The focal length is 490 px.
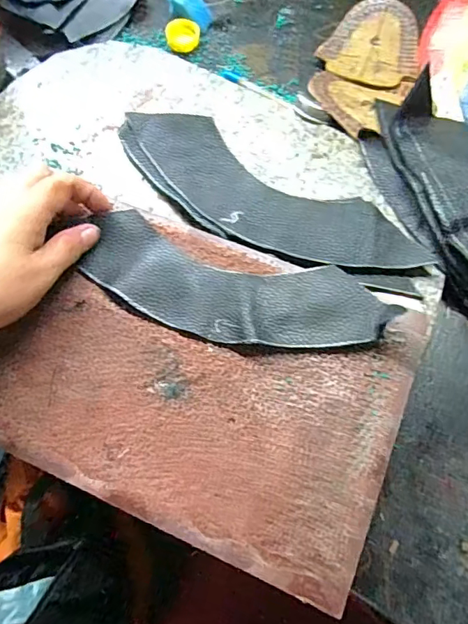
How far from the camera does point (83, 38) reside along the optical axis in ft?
1.469

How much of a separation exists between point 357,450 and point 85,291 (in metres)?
0.201

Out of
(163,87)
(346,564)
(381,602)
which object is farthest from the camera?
(163,87)

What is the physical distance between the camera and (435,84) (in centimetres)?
40.9

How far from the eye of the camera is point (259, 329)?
0.309 m

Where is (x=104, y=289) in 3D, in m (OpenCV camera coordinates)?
(-0.088, -0.015, 0.331)

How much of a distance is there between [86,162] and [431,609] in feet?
1.284

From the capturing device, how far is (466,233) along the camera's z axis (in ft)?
1.103

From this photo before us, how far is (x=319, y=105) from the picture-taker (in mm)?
392

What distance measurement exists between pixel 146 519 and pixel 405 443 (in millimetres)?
171

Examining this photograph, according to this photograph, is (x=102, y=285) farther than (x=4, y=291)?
Yes

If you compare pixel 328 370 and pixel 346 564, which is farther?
pixel 328 370

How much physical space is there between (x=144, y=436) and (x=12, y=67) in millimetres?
373

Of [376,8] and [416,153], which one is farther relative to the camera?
[376,8]

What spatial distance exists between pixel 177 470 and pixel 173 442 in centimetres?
1.6

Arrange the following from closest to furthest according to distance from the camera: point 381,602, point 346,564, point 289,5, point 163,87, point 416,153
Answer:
point 346,564
point 381,602
point 416,153
point 163,87
point 289,5

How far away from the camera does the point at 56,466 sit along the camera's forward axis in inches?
11.61

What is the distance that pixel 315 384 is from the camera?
303 mm

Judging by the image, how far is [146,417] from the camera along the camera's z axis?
302mm

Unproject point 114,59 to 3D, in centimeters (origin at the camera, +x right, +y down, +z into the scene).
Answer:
(-10.7, -22.5, 42.7)

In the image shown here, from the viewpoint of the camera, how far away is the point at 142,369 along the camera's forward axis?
0.312 metres

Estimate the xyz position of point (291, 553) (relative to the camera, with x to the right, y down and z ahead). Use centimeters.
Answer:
(3.1, 13.2, 27.4)

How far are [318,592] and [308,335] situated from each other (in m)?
0.141
